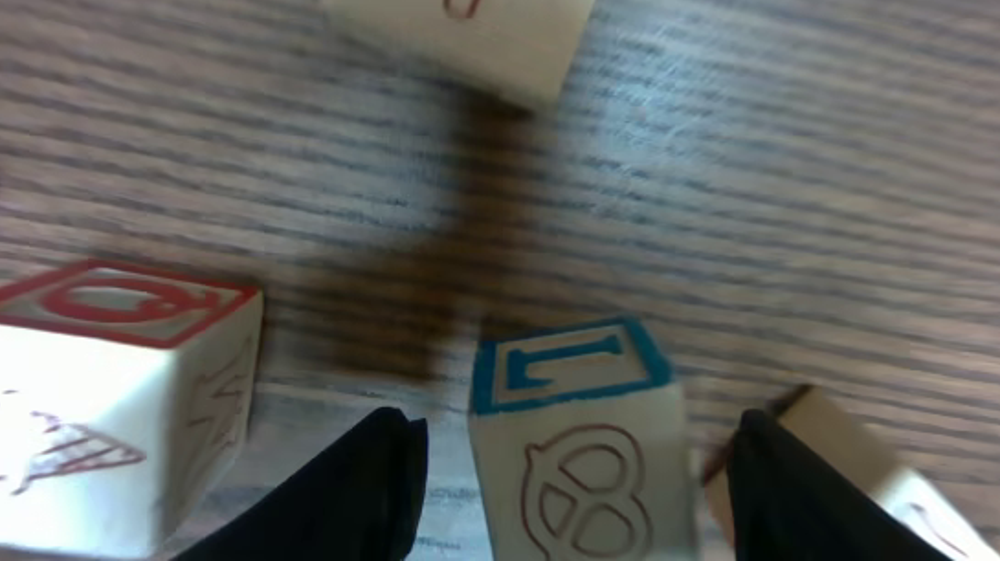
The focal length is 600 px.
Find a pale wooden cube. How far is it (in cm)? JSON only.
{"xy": [577, 417], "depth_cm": 8.0}
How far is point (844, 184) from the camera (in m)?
0.110
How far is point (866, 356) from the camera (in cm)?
11.6
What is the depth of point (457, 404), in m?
0.111
